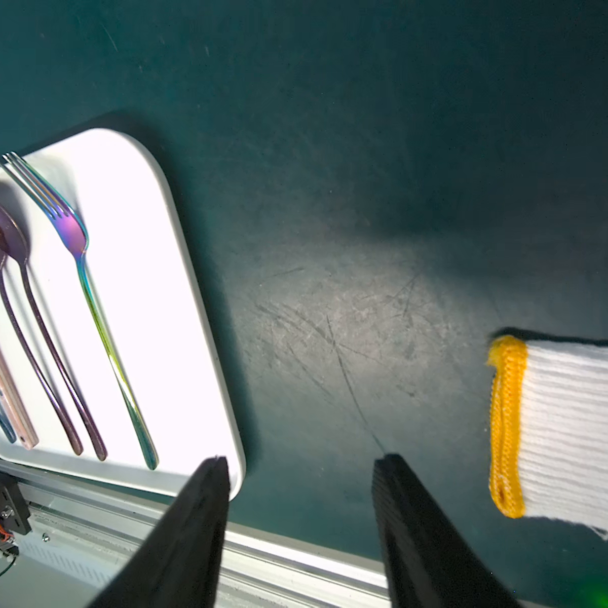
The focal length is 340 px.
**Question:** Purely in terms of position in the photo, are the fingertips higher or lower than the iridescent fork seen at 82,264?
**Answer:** lower

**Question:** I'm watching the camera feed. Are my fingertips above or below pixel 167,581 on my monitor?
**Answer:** above

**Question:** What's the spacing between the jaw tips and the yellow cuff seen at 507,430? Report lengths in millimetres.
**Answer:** 98

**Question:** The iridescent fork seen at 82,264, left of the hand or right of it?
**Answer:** left

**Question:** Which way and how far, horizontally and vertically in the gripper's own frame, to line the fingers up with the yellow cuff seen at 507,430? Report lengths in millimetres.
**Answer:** right: 85, then down: 23

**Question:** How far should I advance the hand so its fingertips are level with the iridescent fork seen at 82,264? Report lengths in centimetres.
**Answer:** 14.0

